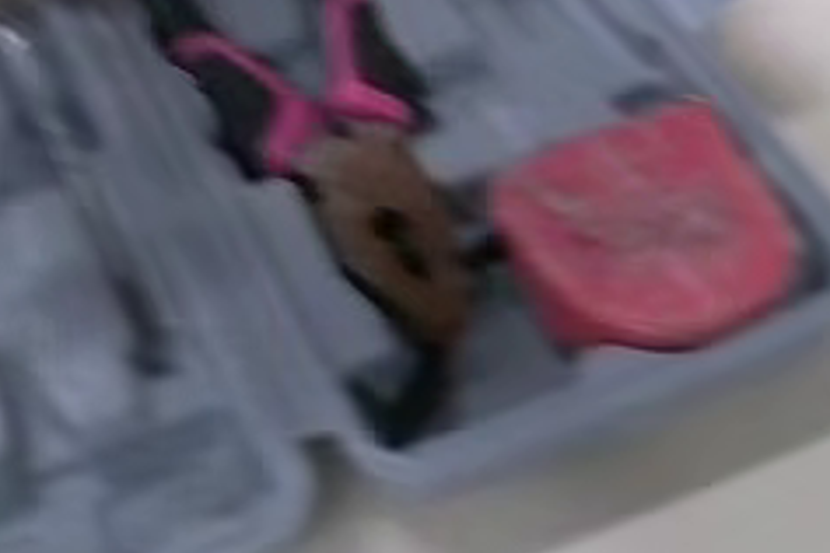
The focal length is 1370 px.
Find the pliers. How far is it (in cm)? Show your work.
Position in the image: (337, 141)
Opposite edges: (257, 178), (425, 84)
Apparent size = √((425 − 257)² + (178 − 84)²) = 193 px
True size ≈ 4.7 cm
Distance = focal length × true size / apparent size = 1370 × 4.7 / 193 = 33.4 cm
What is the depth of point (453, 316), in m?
0.29
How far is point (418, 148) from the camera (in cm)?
31.8
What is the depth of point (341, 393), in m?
0.28
